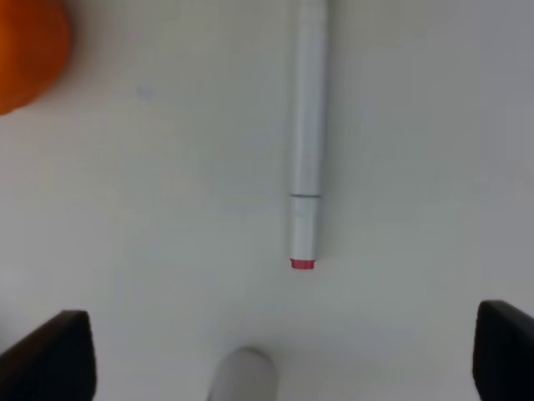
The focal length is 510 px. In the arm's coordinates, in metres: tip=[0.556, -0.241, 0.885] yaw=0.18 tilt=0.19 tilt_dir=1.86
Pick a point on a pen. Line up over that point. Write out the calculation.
Pen: pixel (308, 134)
Spot straight below the gripper: (270, 199)
Gap right in the picture ≈ 0.017 m
Gap up in the picture ≈ 0.034 m
Picture right, in the arm's axes = (cos(yaw), sin(yaw)) = (cos(0.18), sin(0.18)) = (0.984, 0.179)
Picture up, in the arm's axes = (-sin(yaw), cos(yaw)) = (-0.179, 0.984)
Move = gap right × picture right + gap up × picture up = 0.017 × (0.984, 0.179) + 0.034 × (-0.179, 0.984) = (0.011, 0.036) m
Target = tip + move = (0.556, -0.241) + (0.011, 0.036) = (0.567, -0.205) m
Length of the move = √(0.011² + 0.036²) = 0.038 m
Already lined up (within 0.02 m)? 0.038 ≥ 0.02, so no
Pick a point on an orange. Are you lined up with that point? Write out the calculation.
Orange: pixel (25, 50)
Spot straight below the gripper: (270, 199)
Gap right in the picture ≈ -0.100 m
Gap up in the picture ≈ 0.069 m
Picture right, in the arm's axes = (cos(yaw), sin(yaw)) = (cos(0.18), sin(0.18)) = (0.984, 0.179)
Picture up, in the arm's axes = (-sin(yaw), cos(yaw)) = (-0.179, 0.984)
Move = gap right × picture right + gap up × picture up = -0.100 × (0.984, 0.179) + 0.069 × (-0.179, 0.984) = (-0.111, 0.050) m
Target = tip + move = (0.556, -0.241) + (-0.111, 0.050) = (0.445, -0.191) m
Length of the move = √((-0.111)² + 0.050²) = 0.122 m
Lined up (within 0.02 m)? 0.122 ≥ 0.02, so no
